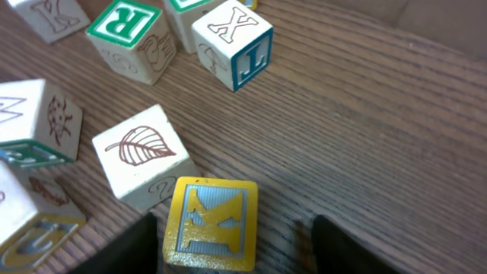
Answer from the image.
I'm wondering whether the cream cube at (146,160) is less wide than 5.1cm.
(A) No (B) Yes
B
